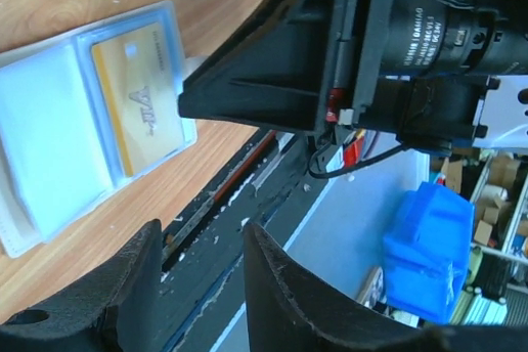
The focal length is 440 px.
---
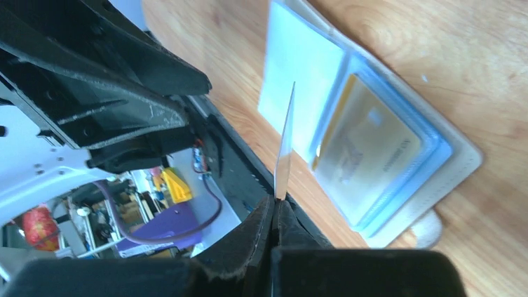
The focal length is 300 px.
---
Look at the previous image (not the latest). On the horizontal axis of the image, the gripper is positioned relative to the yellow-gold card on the right.
